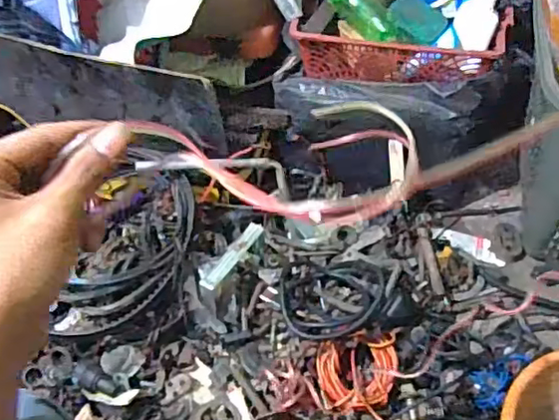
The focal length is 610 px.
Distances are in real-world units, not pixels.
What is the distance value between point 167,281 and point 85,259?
0.154m

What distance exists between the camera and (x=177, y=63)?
0.976m

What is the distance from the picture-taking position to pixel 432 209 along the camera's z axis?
3.431ft

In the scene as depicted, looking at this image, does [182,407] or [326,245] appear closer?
[182,407]

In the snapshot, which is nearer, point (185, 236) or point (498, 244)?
point (185, 236)

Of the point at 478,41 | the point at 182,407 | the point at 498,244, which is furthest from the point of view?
the point at 498,244

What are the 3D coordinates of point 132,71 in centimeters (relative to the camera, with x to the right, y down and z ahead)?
(-19.7, -18.8, 82.8)

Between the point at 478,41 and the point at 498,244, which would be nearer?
the point at 478,41

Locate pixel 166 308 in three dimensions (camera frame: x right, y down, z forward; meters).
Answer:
(-0.151, 0.133, 0.850)

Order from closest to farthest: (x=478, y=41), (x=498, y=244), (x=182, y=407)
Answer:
(x=182, y=407) → (x=478, y=41) → (x=498, y=244)

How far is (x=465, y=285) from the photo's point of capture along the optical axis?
37.27 inches

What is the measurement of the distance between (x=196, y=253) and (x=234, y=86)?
30.8cm

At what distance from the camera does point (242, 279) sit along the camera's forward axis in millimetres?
891

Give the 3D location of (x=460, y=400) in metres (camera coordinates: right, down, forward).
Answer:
(0.244, 0.254, 0.807)

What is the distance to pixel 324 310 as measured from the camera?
0.889 metres

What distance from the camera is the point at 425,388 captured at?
838 millimetres

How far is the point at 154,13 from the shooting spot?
0.839 metres

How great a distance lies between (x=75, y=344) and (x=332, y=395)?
0.347 m

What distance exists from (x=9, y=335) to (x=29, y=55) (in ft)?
2.396

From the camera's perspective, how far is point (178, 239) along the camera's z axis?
0.855 meters

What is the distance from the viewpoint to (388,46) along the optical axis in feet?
3.015

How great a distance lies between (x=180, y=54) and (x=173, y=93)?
0.101 metres

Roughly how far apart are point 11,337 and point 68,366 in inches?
22.78
